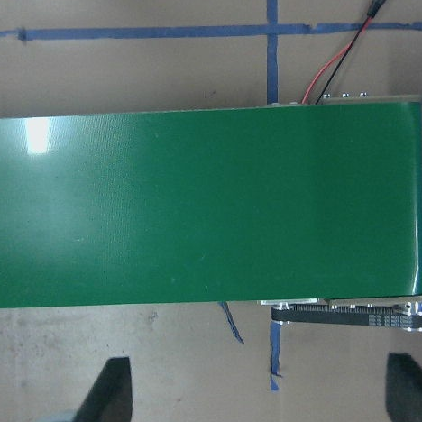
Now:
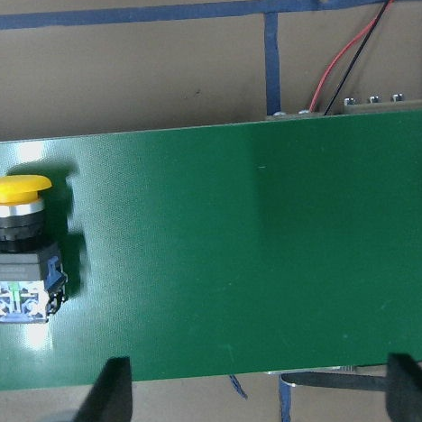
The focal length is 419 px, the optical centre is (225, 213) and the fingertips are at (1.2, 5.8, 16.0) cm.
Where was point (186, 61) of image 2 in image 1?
[206, 68]
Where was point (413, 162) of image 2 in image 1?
[372, 142]
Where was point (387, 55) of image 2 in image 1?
[361, 68]
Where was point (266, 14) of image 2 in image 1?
[269, 36]
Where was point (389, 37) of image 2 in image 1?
[362, 55]
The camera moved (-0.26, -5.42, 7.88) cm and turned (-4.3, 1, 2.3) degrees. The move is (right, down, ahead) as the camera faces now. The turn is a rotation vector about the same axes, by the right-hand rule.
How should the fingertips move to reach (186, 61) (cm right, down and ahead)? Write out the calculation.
Match in image 1: (206, 68)
Lens distortion: small
Corrected for the turn = (206, 68) rotated by (4.3, -1, -2.3) degrees = (191, 33)
Parallax in y = 33 − 61 = -28 px
Pixels from centre = 33 − 213 = -180 px
Depth = (focal length × move down − pixels from centre × move ahead) ÷ parallax = (419 × (-5.42) − (-180) × 7.88) ÷ (-28) = (-2270.98 − (-1418.4)) ÷ (-28) = -852.58 ÷ (-28) = 30.4 cm
Right of the camera = (x − centre x) × depth ÷ focal length = (186 − 225) × 30.4 ÷ 419 = -2.8 cm
Down from the camera = (y − centre y) × depth ÷ focal length = (61 − 213) × 30.4 ÷ 419 = -11.0 cm
From the fingertips = (right, down, depth) − fingertips = (-2.8, -11.0, 30.4) − (1.2, 5.8, 16.0) = (-4.0, -16.8, 14.4) cm
Would closing now pinch that exact spot? no
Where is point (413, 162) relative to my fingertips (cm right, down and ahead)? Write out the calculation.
Match in image 1: (372, 142)
Lens distortion: small
Corrected for the turn = (372, 142) rotated by (4.3, -1, -2.3) degrees = (363, 104)
Parallax in y = 104 − 162 = -58 px
Pixels from centre = 104 − 213 = -109 px
Depth = (focal length × move down − pixels from centre × move ahead) ÷ parallax = (419 × (-5.42) − (-109) × 7.88) ÷ (-58) = (-2270.98 − (-858.92)) ÷ (-58) = -1412.06 ÷ (-58) = 24.3 cm
Right of the camera = (x − centre x) × depth ÷ focal length = (413 − 225) × 24.3 ÷ 419 = 10.9 cm
Down from the camera = (y − centre y) × depth ÷ focal length = (162 − 213) × 24.3 ÷ 419 = -3.0 cm
From the fingertips = (right, down, depth) − fingertips = (10.9, -3.0, 24.3) − (1.2, 5.8, 16.0) = (9.7, -8.8, 8.3) cm
Would closing now pinch that exact spot? no
